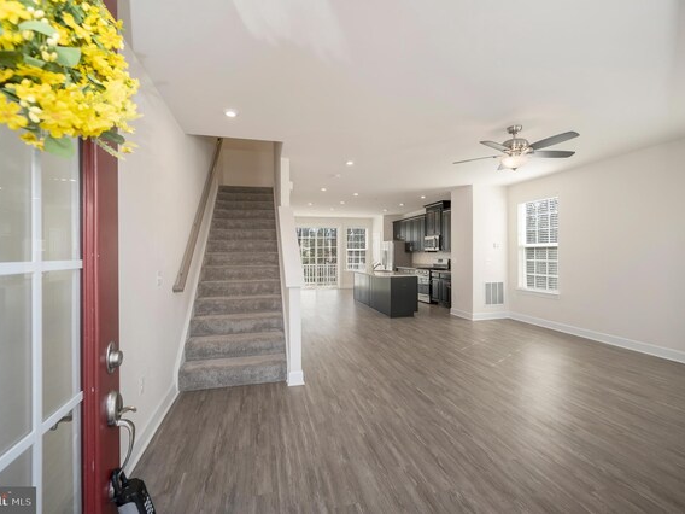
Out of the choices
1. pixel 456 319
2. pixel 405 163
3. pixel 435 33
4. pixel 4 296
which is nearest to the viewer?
pixel 4 296

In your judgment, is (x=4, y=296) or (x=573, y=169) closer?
(x=4, y=296)

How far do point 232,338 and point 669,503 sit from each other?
132 inches

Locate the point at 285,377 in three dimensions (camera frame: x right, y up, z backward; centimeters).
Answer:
(-59, -124, -304)

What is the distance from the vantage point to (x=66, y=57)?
55 centimetres

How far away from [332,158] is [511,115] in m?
2.24

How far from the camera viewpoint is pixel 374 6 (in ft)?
5.13

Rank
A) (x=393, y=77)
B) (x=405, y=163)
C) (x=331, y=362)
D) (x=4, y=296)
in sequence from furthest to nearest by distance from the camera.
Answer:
(x=405, y=163) > (x=331, y=362) > (x=393, y=77) > (x=4, y=296)

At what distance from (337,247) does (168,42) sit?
9517 mm

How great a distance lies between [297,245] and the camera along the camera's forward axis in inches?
127

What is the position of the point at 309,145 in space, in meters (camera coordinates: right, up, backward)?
(-0.41, 1.37, -3.64)

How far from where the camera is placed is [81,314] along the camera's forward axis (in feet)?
2.75

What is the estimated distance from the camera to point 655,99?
2.58 meters

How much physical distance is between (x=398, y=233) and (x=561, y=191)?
17.8ft

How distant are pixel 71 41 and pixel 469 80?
7.82ft

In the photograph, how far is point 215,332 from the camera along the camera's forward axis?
128 inches

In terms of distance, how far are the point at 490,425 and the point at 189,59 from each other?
134 inches

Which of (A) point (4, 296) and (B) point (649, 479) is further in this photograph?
(B) point (649, 479)

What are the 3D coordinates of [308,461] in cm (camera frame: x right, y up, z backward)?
(-22, -132, -190)

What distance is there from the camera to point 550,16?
5.39 ft

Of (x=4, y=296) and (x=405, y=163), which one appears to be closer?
(x=4, y=296)

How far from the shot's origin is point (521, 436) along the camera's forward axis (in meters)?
2.17

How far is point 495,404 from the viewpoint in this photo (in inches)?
103
